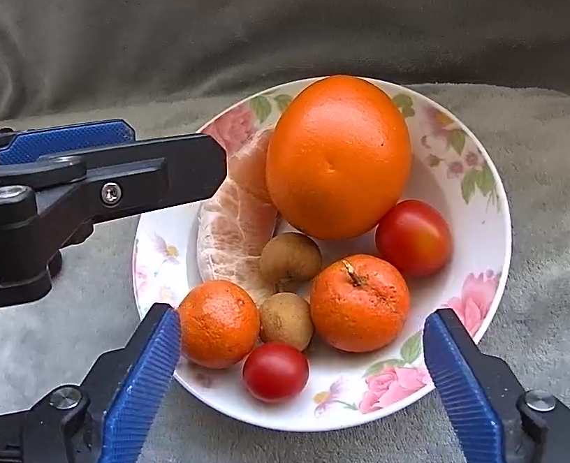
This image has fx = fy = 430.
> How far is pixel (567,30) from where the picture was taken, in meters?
0.195 m
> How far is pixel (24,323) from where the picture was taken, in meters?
0.253 m
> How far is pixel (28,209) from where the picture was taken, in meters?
0.066 m
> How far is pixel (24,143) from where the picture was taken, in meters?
0.143 m
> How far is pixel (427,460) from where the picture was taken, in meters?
0.160 m
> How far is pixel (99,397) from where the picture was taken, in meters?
0.077 m
